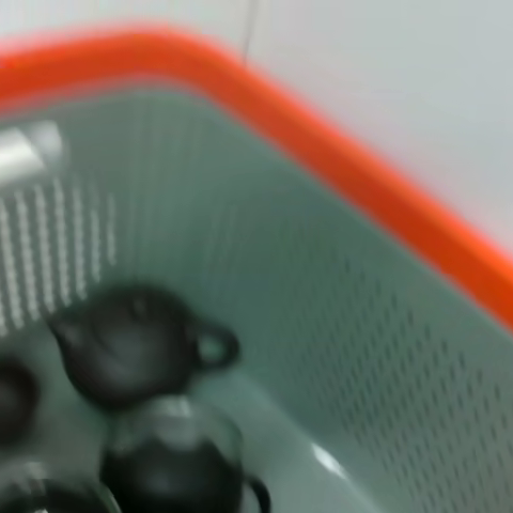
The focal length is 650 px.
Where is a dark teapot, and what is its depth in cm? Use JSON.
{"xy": [137, 346], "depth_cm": 36.8}
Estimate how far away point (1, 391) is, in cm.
36.7
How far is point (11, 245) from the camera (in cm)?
34.1
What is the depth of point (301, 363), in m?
0.38
